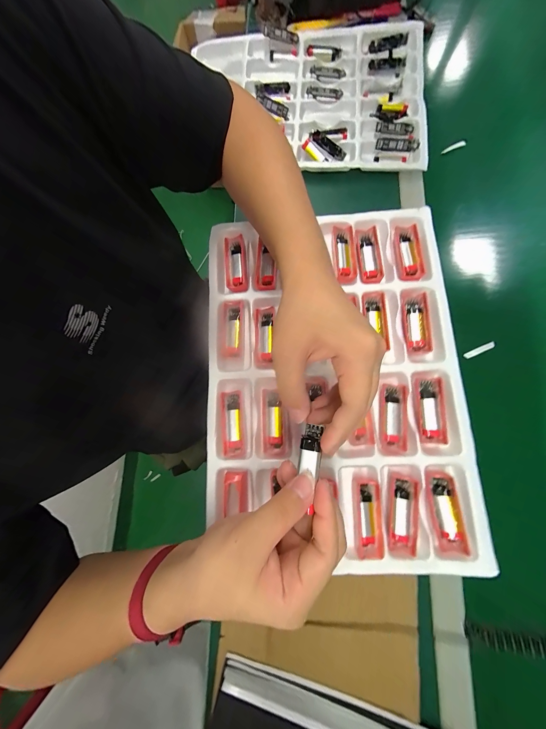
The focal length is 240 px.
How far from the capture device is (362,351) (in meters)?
0.16

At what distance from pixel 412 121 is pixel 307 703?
0.89 metres

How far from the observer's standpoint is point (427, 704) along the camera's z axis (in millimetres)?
306

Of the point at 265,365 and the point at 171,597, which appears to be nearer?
the point at 171,597

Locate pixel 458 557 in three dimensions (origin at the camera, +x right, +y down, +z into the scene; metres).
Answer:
(0.203, 0.211, 0.266)

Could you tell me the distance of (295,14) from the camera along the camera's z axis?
0.54 metres

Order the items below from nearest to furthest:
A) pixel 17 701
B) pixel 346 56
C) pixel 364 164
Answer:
pixel 364 164, pixel 346 56, pixel 17 701

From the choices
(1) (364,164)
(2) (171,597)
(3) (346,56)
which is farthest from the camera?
(3) (346,56)

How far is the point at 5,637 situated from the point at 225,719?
280 mm

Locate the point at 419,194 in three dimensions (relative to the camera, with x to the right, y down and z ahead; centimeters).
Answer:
(26.9, -31.2, 44.7)

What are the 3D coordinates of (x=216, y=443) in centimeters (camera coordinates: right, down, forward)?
(-7.1, 10.0, 30.7)

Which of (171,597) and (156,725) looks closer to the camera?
(171,597)

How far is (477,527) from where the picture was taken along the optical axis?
262 millimetres

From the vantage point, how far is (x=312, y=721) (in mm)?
283

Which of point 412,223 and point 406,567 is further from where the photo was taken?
point 412,223

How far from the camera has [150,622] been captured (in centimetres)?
18.5

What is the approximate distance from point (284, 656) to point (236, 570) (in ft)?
0.98

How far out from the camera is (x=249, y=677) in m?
0.31

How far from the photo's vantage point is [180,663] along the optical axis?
36.3 centimetres

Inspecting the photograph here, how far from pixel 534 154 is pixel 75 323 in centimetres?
142.8

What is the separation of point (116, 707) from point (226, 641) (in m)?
0.15

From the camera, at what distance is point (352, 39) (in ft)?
1.56

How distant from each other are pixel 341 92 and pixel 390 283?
43.4cm
